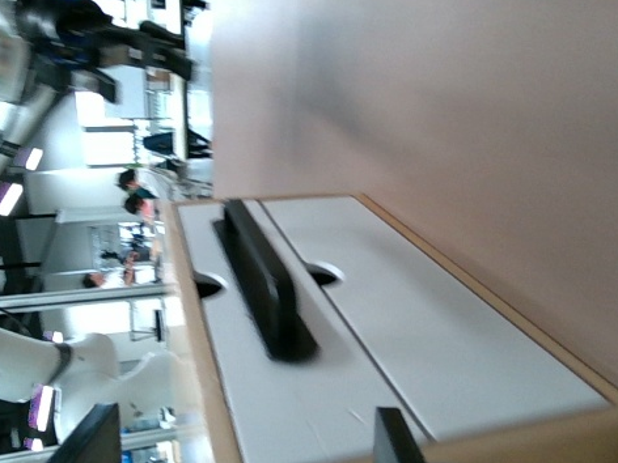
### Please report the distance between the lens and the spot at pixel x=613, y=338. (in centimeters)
Along the camera's viewing axis, the spot at pixel x=613, y=338 is 26.0 cm out.

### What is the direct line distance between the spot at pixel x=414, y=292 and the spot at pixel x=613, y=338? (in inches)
Taking depth into account, the spot at pixel x=414, y=292 and the spot at pixel x=613, y=338 are 4.5 in apart.

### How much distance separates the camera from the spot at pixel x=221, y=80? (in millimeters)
Seen from the camera, the spot at pixel x=221, y=80 lies at a depth of 1235 mm.

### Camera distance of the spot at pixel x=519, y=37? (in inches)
Measured from the camera, the spot at pixel x=519, y=37 is 12.1 in away.

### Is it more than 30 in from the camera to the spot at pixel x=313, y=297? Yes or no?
no

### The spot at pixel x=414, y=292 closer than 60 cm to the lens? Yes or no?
yes

